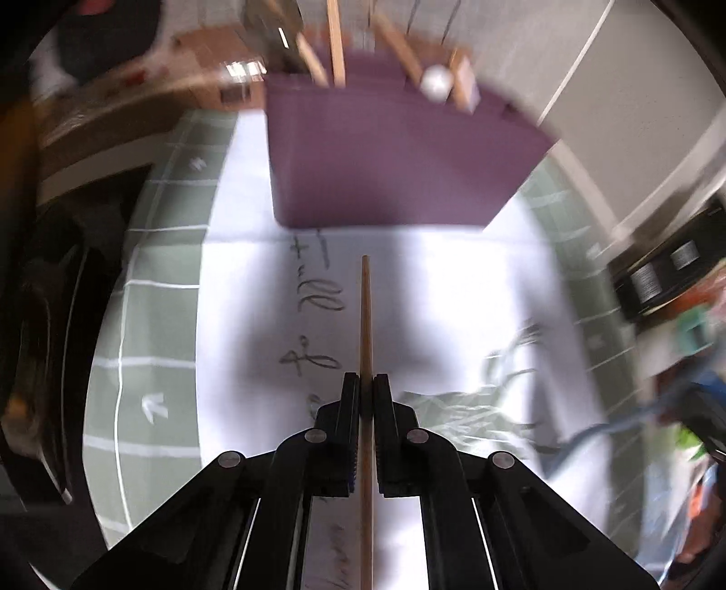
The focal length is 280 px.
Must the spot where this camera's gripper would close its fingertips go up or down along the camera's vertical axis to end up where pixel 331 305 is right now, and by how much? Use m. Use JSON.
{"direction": "up", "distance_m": 0.035}

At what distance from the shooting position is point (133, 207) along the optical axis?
0.15m

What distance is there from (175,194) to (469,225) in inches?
9.54

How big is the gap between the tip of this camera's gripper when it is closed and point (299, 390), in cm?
3.9

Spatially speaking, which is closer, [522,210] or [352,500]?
[352,500]

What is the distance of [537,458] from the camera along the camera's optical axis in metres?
0.14

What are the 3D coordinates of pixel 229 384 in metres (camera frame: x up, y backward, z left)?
(-0.042, -0.136, 0.073)

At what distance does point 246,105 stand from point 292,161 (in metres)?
0.18

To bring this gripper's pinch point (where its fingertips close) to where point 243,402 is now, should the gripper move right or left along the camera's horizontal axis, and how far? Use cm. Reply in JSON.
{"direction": "left", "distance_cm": 6.5}

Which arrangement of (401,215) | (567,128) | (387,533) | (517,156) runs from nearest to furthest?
(387,533)
(517,156)
(401,215)
(567,128)

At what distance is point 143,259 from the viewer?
138 millimetres

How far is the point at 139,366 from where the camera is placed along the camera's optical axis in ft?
0.37

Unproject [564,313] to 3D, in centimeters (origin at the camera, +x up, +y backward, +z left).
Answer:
(-0.6, -20.9, -18.4)

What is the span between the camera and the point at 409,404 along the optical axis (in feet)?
0.50

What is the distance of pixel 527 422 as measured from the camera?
0.16 meters

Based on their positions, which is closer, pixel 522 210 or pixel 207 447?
pixel 207 447

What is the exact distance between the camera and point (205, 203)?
0.575 ft

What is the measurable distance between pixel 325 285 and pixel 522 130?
0.16 metres

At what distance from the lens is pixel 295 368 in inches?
5.86

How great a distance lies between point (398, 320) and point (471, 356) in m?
0.06

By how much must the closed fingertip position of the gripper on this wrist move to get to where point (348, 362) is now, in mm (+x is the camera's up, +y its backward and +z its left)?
(3, -26, 9)

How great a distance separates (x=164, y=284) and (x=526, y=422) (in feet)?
0.84

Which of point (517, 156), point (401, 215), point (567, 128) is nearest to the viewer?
point (517, 156)

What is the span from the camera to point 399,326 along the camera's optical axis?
0.563ft

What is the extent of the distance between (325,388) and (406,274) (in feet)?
0.30

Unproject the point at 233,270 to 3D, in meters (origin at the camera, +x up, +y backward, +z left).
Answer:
(0.023, -0.161, 0.082)
